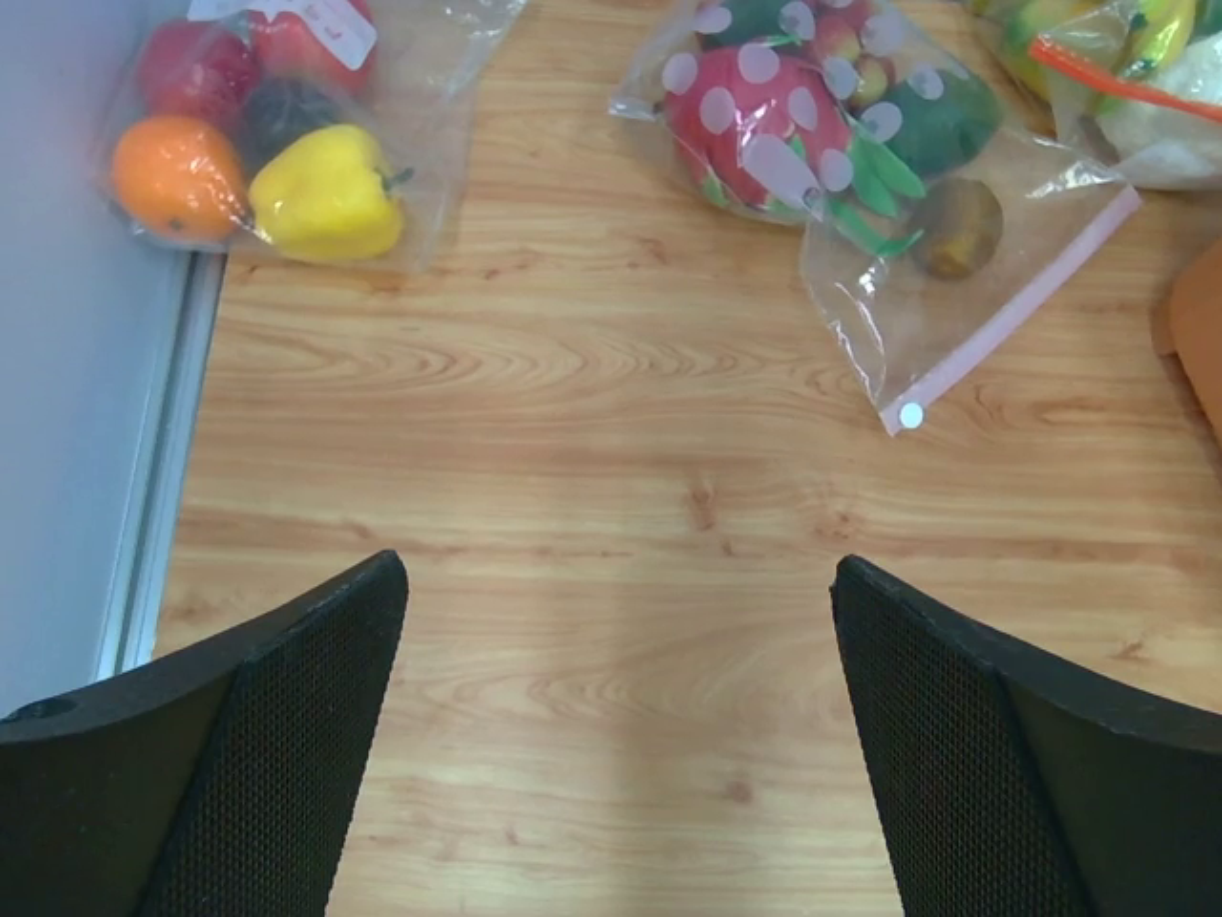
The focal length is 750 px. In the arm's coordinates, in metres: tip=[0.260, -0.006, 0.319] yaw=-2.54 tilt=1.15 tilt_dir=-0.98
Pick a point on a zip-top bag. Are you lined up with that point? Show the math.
Zip-top bag: pixel (268, 144)
Going straight down, the gripper lands at: (602, 642)
Gap right in the image ~ -0.211 m
Gap up in the image ~ 0.292 m
Image right, in the arm's axes = (cos(yaw), sin(yaw)) = (cos(-2.54), sin(-2.54)) = (-0.824, -0.566)
Image up, in the arm's axes = (-sin(yaw), cos(yaw)) = (0.566, -0.824)
Move = gap right * image right + gap up * image up = -0.211 * (-0.824, -0.566) + 0.292 * (0.566, -0.824) = (0.339, -0.121) m
Target = tip + move = (0.260, -0.006) + (0.339, -0.121) = (0.599, -0.127) m
Distance to move = sqrt(0.339**2 + (-0.121)**2) = 0.360 m
Lined up (within 0.02 m)? 0.360 >= 0.02, so no
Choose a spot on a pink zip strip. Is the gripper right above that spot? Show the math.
Pink zip strip: pixel (1001, 323)
Going straight down, the gripper lands at: (602, 642)
Gap right in the image ~ 0.249 m
Gap up in the image ~ 0.197 m
Image right, in the arm's axes = (cos(yaw), sin(yaw)) = (cos(-2.54), sin(-2.54)) = (-0.824, -0.566)
Image up, in the arm's axes = (-sin(yaw), cos(yaw)) = (0.566, -0.824)
Move = gap right * image right + gap up * image up = 0.249 * (-0.824, -0.566) + 0.197 * (0.566, -0.824) = (-0.094, -0.303) m
Target = tip + move = (0.260, -0.006) + (-0.094, -0.303) = (0.166, -0.309) m
Distance to move = sqrt((-0.094)**2 + (-0.303)**2) = 0.317 m
Lined up (within 0.02 m)? 0.317 >= 0.02, so no
